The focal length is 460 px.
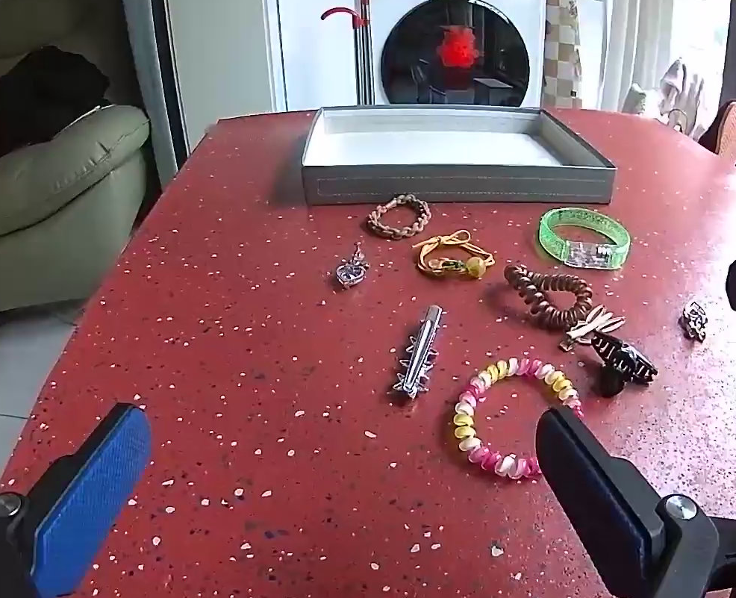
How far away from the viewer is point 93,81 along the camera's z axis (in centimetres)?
110.4

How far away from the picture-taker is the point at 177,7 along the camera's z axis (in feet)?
3.02

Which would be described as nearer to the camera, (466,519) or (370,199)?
(466,519)

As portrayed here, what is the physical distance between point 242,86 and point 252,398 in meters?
1.07

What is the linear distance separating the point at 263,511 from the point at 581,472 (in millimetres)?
137

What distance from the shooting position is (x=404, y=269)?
314mm

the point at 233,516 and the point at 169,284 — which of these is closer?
the point at 233,516

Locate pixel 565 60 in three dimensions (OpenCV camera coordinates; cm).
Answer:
(70.9, -82.2, 135.9)

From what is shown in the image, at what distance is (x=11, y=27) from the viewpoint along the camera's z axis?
1.03 meters

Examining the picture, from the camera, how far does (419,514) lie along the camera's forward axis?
17.4cm

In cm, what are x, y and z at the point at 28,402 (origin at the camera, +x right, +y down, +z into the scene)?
(-82.0, 26.7, 88.2)

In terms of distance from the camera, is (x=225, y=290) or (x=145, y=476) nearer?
(x=145, y=476)

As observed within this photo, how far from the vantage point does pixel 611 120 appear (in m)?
0.64

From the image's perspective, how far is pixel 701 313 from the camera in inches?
9.95

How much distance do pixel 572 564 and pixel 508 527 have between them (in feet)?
0.11

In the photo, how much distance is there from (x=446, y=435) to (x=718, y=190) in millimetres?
494

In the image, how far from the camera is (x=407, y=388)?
0.22 m

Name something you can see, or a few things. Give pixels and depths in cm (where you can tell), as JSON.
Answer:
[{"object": "pink-yellow bracelet", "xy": [512, 425]}, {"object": "silver pendant", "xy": [351, 269], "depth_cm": 30.6}, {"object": "red speckled table", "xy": [262, 549], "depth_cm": 16.3}, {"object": "braided bracelet", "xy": [400, 214]}, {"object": "shallow grey tray", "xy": [456, 188], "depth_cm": 38.3}, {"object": "green bangle", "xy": [584, 237]}]
